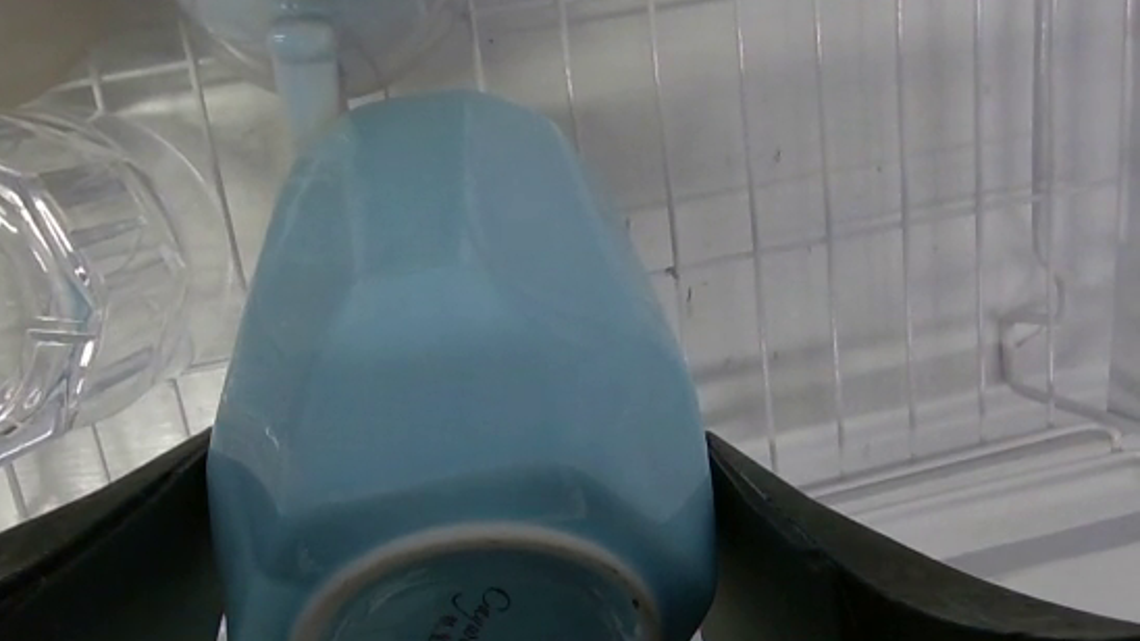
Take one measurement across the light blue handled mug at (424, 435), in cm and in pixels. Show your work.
Real span ≈ 6.5 cm
Edges: (209, 466), (692, 397)
Span in pixels = sqrt((692 - 209)^2 + (466 - 397)^2) = 488 px
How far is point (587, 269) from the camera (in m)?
0.116
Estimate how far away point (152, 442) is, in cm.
28.7
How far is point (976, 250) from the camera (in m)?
0.314
